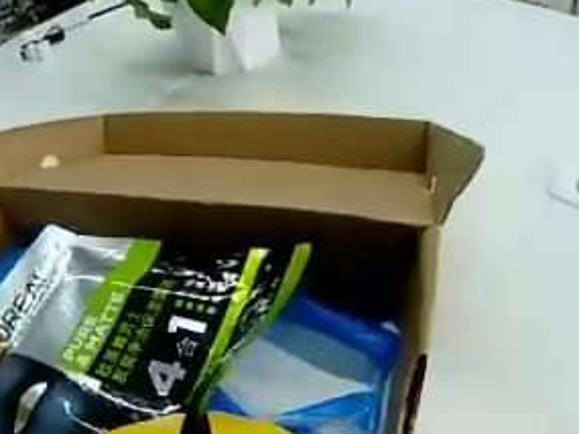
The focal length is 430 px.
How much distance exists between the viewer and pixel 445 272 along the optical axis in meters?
0.266

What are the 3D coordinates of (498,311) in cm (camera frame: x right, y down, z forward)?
(13.2, 5.6, 23.9)

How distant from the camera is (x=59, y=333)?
16.1 cm

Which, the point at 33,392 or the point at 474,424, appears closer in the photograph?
the point at 33,392

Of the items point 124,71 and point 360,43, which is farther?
point 124,71

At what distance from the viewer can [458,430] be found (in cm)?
19.0

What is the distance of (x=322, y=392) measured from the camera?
0.158 metres

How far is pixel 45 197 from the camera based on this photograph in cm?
23.4

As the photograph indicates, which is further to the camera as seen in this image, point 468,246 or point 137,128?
point 137,128

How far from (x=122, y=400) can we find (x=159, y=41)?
28.41 inches

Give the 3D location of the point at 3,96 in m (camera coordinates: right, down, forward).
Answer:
(-0.560, -0.254, 0.695)

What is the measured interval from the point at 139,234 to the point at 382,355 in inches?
5.71

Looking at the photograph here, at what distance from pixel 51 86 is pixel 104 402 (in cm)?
69.7

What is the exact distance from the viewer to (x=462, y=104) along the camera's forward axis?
41.4 cm

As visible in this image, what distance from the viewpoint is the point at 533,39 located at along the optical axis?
54.0cm

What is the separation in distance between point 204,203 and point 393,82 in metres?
0.342

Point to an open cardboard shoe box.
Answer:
[214, 185]

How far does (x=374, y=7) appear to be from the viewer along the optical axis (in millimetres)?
692
